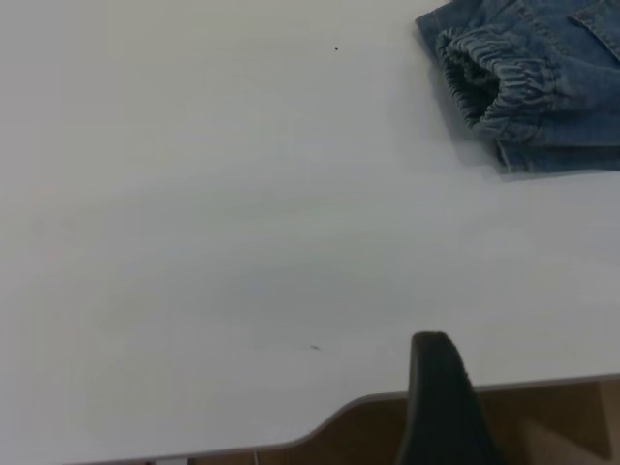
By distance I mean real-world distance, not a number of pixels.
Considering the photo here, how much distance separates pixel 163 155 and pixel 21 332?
0.174m

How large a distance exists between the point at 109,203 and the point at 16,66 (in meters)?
0.184

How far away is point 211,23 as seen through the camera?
574 mm

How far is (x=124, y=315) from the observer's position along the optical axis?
1.398 feet

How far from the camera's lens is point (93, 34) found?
1.865 feet

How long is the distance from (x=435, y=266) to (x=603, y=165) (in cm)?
16.6

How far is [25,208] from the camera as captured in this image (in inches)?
18.74

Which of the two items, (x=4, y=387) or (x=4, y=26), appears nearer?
(x=4, y=387)

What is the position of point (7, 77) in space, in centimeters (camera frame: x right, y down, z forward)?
(-27.9, -14.5, 54.1)

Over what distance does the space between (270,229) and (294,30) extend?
0.219 meters

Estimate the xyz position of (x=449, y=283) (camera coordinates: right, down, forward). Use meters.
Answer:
(0.096, 0.033, 0.433)

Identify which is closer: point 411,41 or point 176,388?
point 176,388

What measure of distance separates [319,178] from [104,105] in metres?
0.204

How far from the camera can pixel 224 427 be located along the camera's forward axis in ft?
1.256

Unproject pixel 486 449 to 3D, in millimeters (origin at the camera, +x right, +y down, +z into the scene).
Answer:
(24, 30, 84)

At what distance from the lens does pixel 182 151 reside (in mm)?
498

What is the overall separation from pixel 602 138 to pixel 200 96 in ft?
1.087

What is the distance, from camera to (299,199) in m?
0.473

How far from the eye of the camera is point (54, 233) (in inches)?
18.24

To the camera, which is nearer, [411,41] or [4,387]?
[4,387]

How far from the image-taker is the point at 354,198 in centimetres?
47.2
